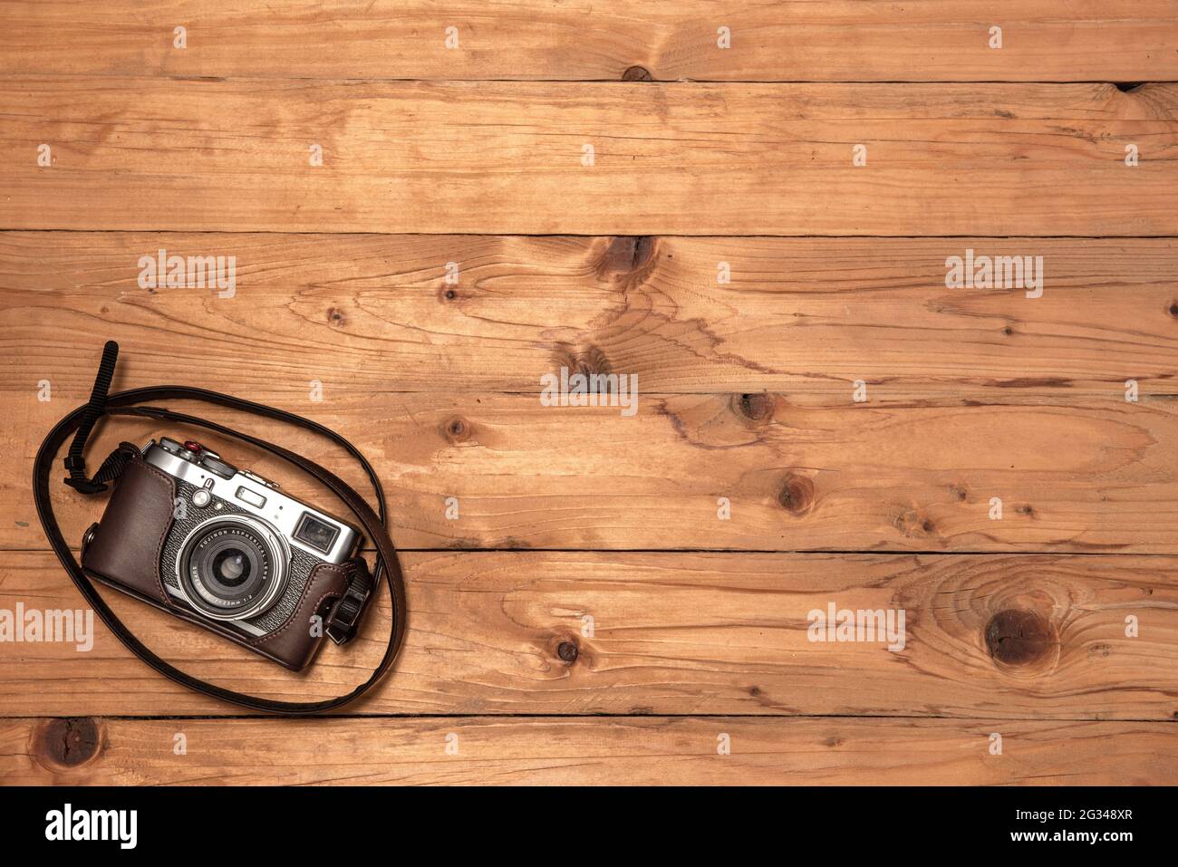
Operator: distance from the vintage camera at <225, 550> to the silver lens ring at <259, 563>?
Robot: 1.8cm
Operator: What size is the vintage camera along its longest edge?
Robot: 13.5cm
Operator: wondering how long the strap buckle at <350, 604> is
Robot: 4.2cm
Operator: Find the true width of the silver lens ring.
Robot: 5.7cm
